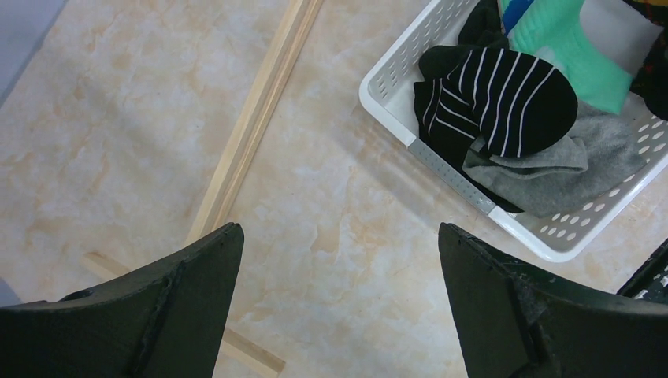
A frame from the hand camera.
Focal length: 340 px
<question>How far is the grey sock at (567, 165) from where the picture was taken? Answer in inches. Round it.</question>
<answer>~10in.</answer>
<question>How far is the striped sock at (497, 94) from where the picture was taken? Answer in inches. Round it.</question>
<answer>~10in.</answer>
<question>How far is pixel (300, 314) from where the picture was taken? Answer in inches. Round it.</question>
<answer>~14in.</answer>
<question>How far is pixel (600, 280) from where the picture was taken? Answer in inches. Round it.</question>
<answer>~12in.</answer>
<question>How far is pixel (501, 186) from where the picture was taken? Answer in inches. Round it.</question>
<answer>~12in.</answer>
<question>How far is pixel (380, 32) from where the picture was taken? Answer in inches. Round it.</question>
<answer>~14in.</answer>
